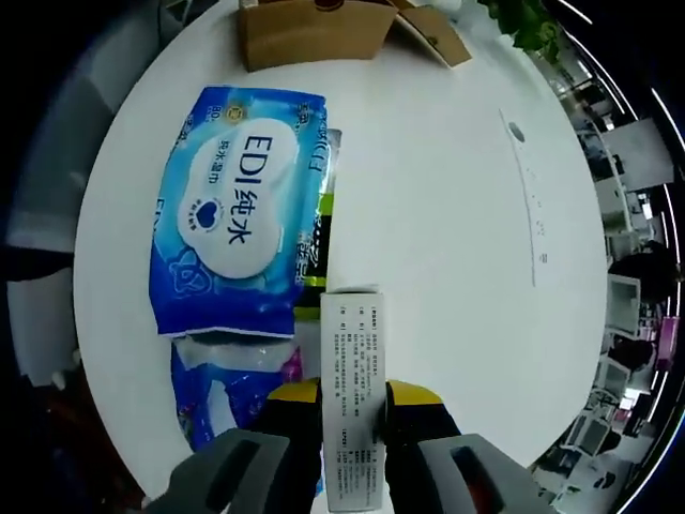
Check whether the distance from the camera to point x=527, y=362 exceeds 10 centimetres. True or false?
true

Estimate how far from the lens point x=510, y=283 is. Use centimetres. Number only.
21.7

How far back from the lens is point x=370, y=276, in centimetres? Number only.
17.4

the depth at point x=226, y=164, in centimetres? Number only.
11.4

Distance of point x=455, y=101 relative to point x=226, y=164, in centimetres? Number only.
28.7

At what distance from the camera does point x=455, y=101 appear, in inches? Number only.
8.4

